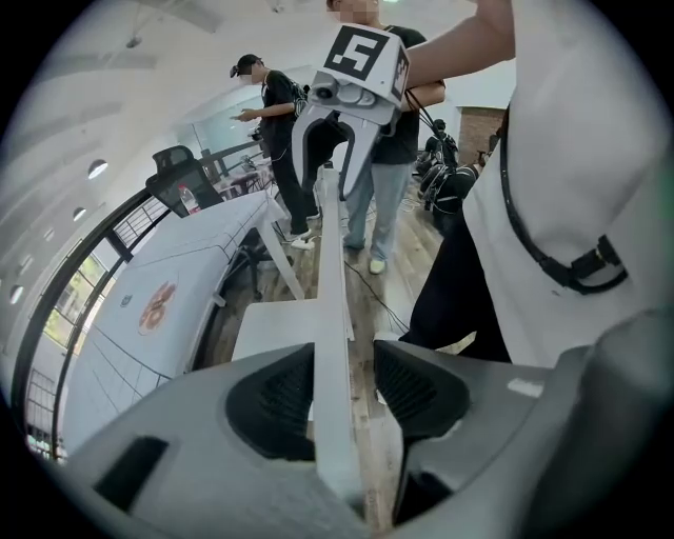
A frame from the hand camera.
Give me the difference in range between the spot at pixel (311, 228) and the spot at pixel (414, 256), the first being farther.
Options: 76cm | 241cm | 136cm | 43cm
43cm
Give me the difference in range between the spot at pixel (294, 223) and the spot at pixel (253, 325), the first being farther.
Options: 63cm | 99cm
99cm
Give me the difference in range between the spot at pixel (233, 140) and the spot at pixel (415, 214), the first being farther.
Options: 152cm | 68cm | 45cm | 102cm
102cm
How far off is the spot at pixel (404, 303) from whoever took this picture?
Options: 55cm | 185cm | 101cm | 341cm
101cm
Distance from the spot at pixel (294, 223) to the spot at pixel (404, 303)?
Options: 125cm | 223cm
125cm
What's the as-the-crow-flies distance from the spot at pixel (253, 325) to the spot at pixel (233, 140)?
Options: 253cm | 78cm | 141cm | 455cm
455cm
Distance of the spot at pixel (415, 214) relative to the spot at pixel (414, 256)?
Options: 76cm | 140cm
76cm
